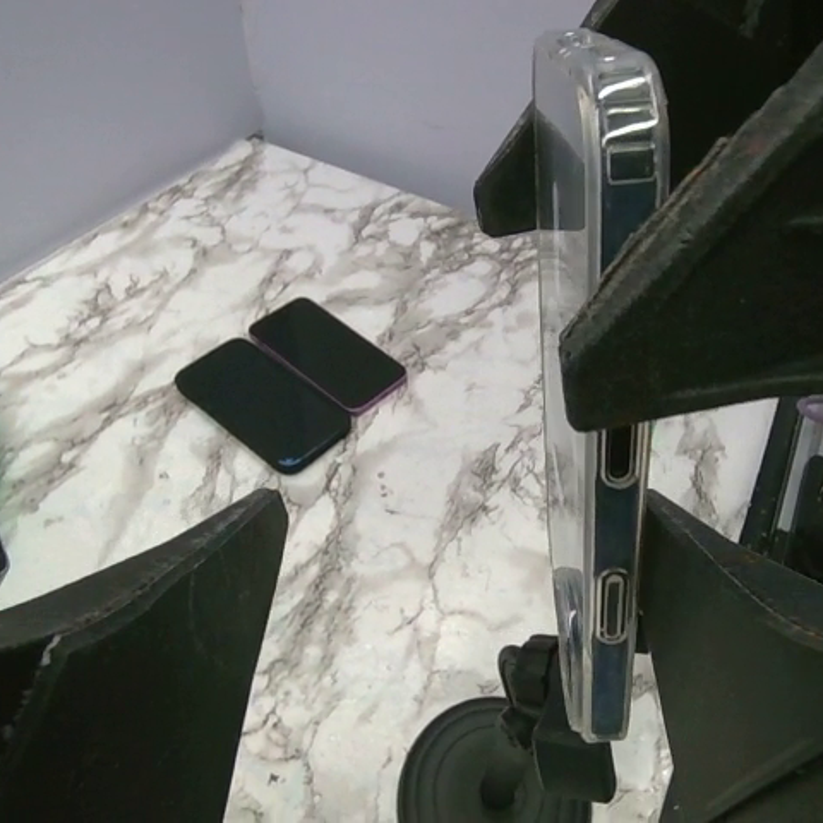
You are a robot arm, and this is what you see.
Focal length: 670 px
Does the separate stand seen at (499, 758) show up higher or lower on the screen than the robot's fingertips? Lower
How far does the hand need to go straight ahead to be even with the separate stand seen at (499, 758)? About 1.8 centimetres
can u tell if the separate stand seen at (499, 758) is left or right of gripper Right
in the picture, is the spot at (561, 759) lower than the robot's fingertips Yes
